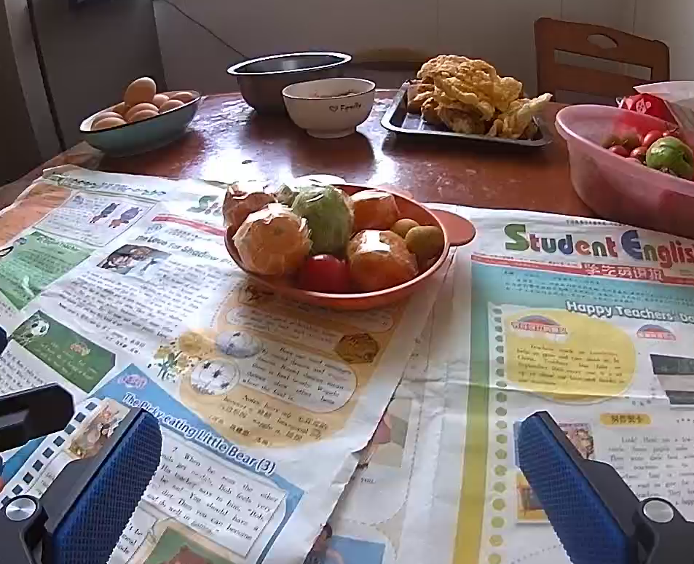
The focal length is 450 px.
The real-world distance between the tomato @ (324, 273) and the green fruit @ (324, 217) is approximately 3.9 cm.
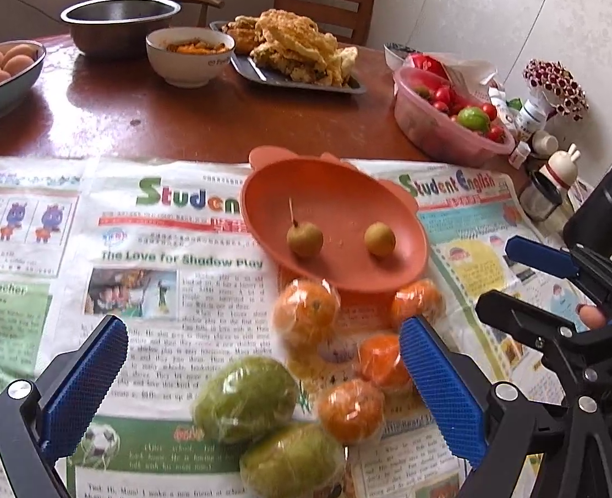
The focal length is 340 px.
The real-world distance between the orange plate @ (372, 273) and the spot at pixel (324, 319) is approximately 8.7 cm.
